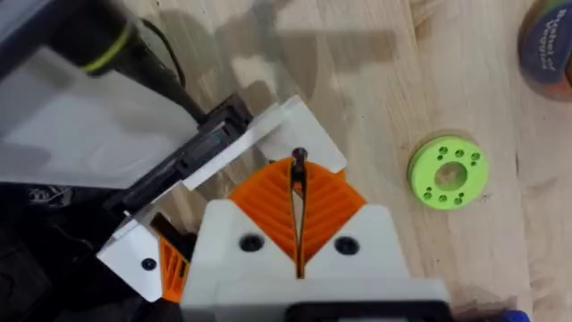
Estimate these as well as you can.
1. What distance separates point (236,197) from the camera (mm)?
143 mm
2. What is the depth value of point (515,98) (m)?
0.365 m
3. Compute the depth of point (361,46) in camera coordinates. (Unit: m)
0.346 m
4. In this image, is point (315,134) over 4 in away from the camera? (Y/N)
Y
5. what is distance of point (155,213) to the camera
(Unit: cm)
22.9 cm
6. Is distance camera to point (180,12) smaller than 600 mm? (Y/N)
Y
